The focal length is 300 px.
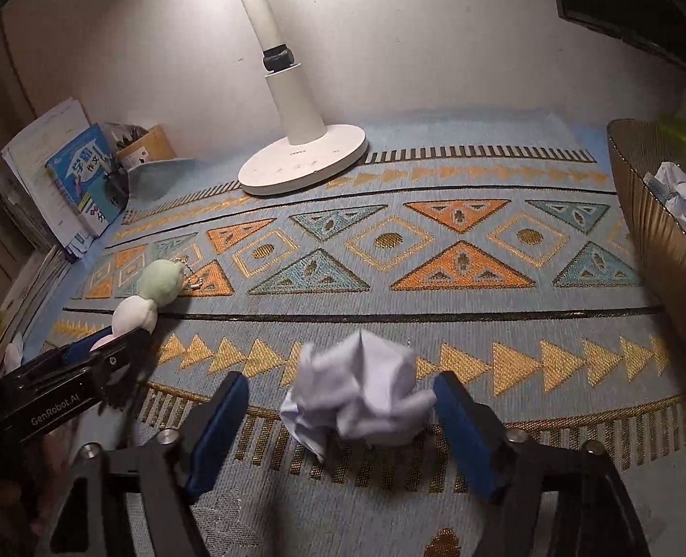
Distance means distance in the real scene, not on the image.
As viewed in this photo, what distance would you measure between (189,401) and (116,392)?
82mm

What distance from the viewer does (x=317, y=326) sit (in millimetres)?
166

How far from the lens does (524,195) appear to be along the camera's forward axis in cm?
20.0

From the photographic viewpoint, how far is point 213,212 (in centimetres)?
31.2

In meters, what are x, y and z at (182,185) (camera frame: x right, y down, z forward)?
(-0.266, -0.158, 0.426)

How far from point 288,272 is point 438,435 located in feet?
0.467

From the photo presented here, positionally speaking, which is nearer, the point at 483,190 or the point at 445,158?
the point at 483,190

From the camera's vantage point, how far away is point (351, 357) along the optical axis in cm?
9.8

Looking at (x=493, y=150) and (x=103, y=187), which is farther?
(x=103, y=187)

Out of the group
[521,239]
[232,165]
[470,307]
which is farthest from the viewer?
[232,165]

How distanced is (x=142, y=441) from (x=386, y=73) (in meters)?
0.446

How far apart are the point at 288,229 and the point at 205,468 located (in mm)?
201

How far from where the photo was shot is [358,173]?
0.910ft

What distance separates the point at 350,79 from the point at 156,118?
1.144 ft

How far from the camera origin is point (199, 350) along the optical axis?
17.6 centimetres

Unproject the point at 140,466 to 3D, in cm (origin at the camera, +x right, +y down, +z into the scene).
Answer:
(-5.2, 4.7, 5.1)

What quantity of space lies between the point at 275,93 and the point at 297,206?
0.157 m

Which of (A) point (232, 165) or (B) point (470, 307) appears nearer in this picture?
(B) point (470, 307)

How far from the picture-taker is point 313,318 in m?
0.171

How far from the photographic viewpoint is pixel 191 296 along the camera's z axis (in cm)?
21.7

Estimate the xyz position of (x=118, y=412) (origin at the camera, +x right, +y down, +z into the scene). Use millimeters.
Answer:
(-165, 96, 154)

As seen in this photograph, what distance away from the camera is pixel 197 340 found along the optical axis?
0.599ft

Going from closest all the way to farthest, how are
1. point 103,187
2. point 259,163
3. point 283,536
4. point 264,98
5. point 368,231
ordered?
point 283,536, point 368,231, point 259,163, point 264,98, point 103,187
